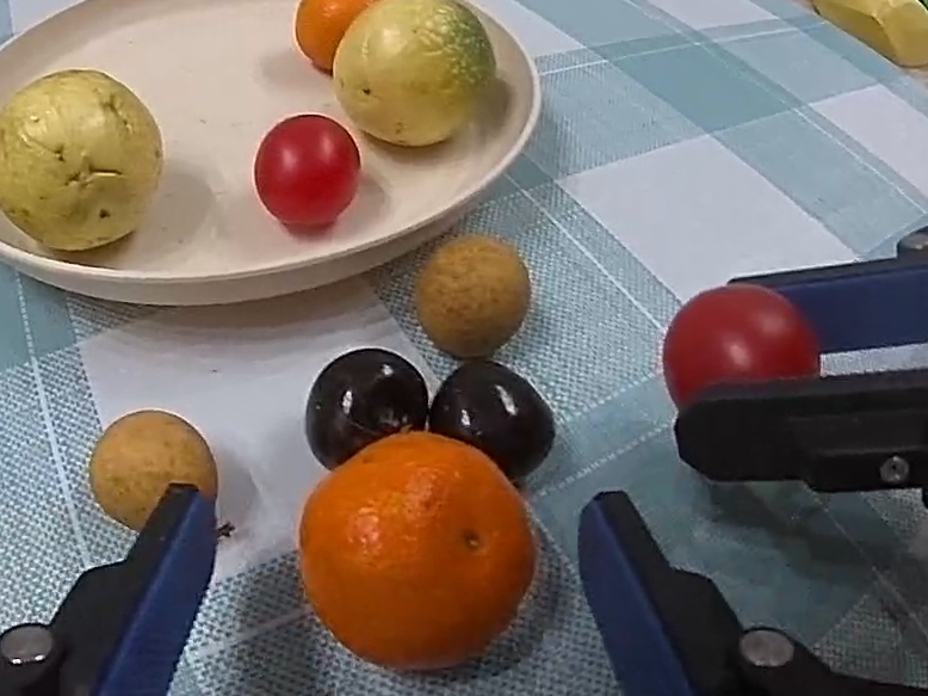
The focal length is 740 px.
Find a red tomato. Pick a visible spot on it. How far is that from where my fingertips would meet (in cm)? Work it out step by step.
Where the fingertips would meet: pixel (390, 499), depth ≈ 13.1 cm
Red tomato: pixel (309, 155), depth ≈ 18.6 cm
Forward = object depth - fingertip depth = 18.6 - 13.1 = 5.5 cm
Right of the fingertips ≈ -2.1 cm
Down from the fingertips ≈ -7.4 cm
Total distance = √(forward² + right² + down²) = √(5.5² + (-2.1)² + (-7.4)²) = 9.5 cm
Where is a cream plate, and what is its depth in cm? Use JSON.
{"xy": [204, 42], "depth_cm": 27.6}
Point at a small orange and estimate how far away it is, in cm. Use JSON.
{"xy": [415, 539], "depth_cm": 10.8}
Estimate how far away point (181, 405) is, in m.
0.165
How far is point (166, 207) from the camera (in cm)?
20.8
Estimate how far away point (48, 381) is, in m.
0.168
